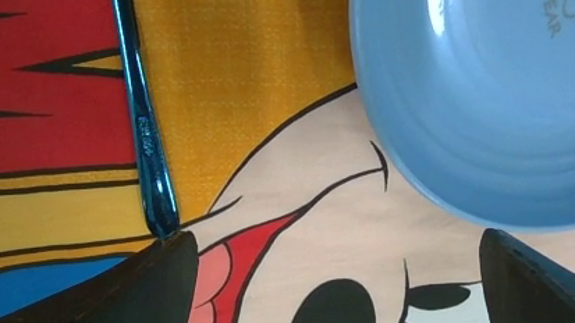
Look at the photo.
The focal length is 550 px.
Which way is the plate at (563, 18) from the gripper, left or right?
Should be right.
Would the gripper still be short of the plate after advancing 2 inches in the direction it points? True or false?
True
